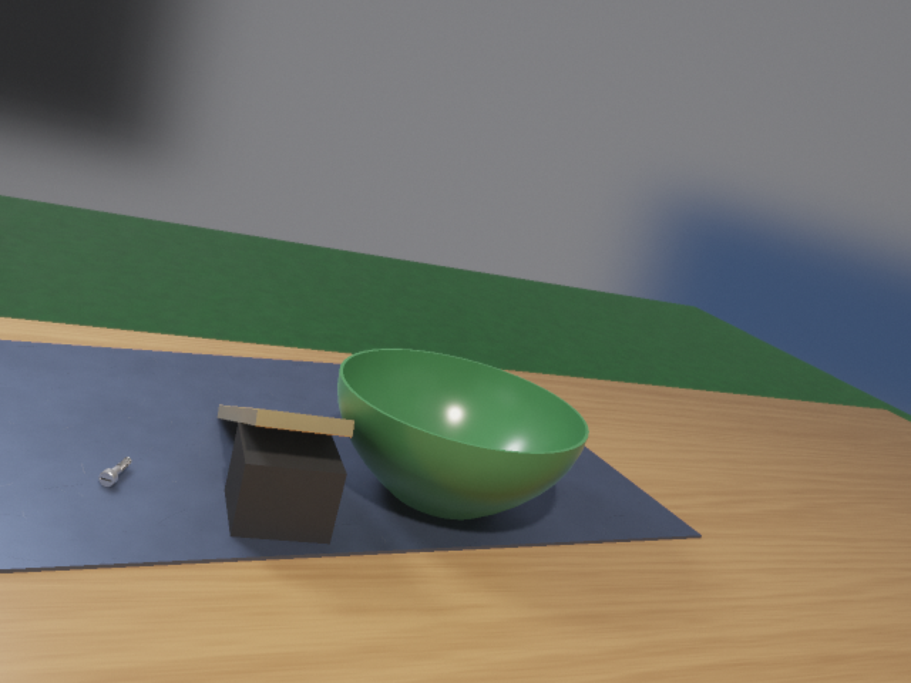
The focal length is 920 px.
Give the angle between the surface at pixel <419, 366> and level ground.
79°
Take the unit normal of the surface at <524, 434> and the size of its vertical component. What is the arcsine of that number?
32°
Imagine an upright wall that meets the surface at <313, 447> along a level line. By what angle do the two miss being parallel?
90°
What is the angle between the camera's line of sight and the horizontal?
15°
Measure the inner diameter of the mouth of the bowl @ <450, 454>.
195 mm
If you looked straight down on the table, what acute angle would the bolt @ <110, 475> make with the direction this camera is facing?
1°
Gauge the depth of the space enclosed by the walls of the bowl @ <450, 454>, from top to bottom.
80 mm
